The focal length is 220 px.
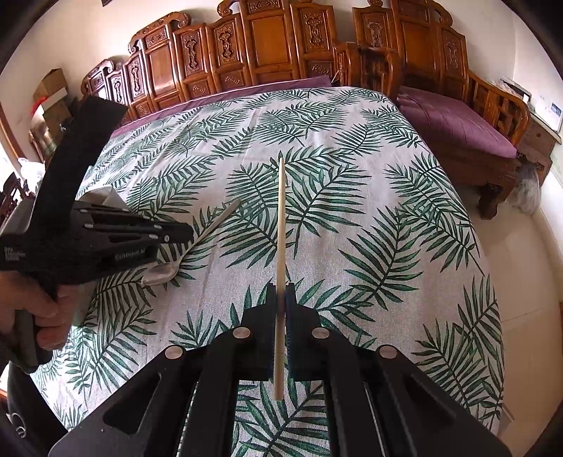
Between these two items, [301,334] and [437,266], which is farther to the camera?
[437,266]

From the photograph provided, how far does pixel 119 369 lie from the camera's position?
144mm

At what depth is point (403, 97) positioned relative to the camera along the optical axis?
1.960ft

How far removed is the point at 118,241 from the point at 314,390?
0.551 feet

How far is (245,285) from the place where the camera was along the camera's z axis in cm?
18.7

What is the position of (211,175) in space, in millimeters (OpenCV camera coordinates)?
(-99, -89, 294)

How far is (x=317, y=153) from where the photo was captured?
28.7 cm

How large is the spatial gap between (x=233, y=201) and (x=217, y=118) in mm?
308

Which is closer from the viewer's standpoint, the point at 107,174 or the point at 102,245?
the point at 102,245

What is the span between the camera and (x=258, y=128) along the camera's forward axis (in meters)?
0.364

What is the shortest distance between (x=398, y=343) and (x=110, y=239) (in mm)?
213

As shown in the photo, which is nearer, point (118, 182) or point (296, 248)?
point (296, 248)

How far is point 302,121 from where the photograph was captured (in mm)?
357

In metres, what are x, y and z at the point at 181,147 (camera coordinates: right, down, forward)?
(-0.199, -0.182, 0.379)

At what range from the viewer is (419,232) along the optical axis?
0.624 ft

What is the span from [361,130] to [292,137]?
120 mm

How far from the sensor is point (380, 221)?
20.5 cm
